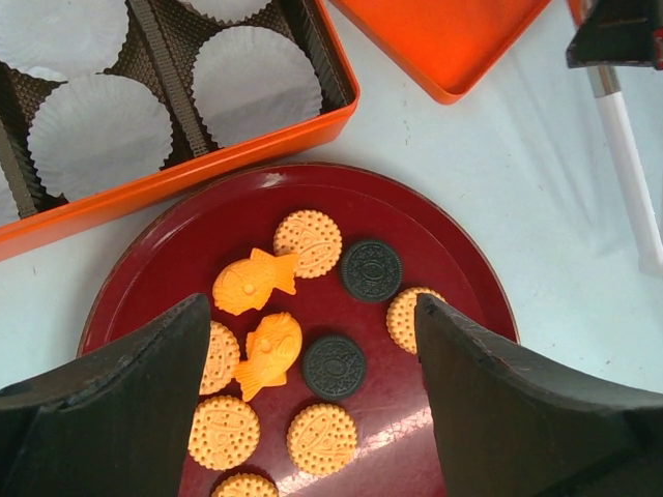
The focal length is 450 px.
With respect to the gripper's fingertips, which is farther: the black disc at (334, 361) or the orange compartment box at (199, 161)? black disc
Would you say the orange tray at (447, 38) or the dark red plate at (224, 222) is closer to the gripper's fingertips? dark red plate
